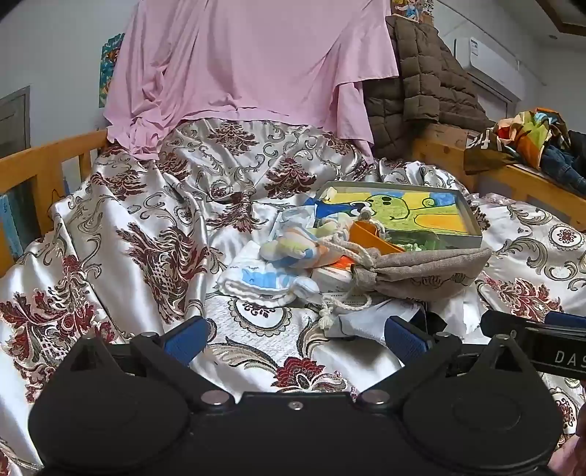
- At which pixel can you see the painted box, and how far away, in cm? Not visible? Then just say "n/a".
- <473, 234>, 46.2 cm
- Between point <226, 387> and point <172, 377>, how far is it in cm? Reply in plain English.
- The distance from point <172, 377> to point <226, 387> is 15.4 cm.
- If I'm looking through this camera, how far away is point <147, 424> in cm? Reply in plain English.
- The range from the camera to point <147, 424> is 4.4 cm.
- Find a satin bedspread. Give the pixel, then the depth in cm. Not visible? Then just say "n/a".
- <121, 234>, 27.7 cm
